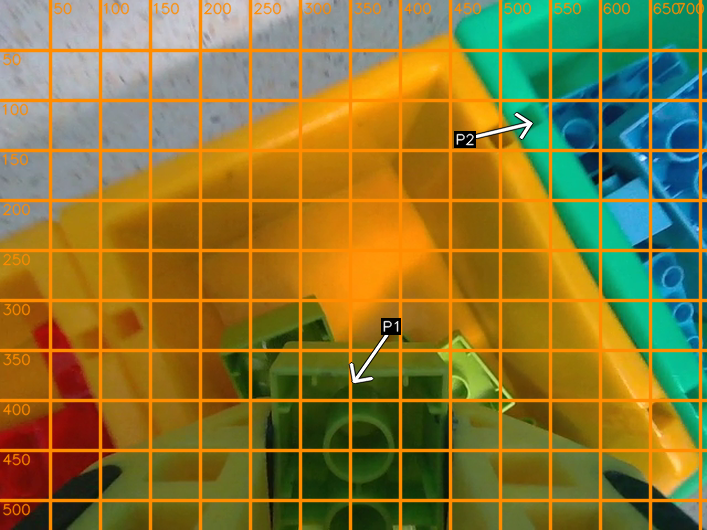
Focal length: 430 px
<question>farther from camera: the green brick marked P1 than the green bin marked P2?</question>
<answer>Nope.</answer>
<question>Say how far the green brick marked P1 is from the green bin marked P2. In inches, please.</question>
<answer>I'd say 3.5in.</answer>
